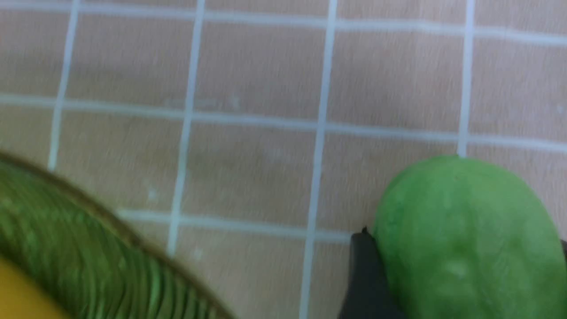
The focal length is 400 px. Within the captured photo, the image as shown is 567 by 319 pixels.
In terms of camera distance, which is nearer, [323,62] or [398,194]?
[398,194]

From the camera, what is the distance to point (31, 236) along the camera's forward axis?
141 mm

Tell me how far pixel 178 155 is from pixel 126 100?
29 mm

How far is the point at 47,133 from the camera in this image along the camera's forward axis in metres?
0.15

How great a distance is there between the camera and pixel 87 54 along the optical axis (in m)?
0.15

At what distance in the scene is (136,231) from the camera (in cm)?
14.4

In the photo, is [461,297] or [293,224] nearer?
[461,297]

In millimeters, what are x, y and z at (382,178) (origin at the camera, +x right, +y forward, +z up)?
(32, 141, -4)

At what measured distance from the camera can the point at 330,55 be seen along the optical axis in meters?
0.15

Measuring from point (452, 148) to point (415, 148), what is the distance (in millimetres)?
12

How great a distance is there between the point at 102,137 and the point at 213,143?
4.1 cm

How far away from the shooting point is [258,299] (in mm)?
140

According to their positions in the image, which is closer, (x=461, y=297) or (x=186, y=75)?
(x=461, y=297)

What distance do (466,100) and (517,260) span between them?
63 mm

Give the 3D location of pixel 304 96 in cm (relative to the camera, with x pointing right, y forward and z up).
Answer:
(0.5, 14.5, 2.5)

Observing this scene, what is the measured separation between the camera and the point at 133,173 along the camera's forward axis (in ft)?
0.48

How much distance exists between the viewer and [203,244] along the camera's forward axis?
143mm

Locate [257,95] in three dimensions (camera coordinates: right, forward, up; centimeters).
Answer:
(-1.3, 14.6, 2.6)

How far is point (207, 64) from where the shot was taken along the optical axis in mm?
149

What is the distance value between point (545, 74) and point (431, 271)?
8.9 cm

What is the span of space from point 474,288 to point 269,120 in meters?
0.08
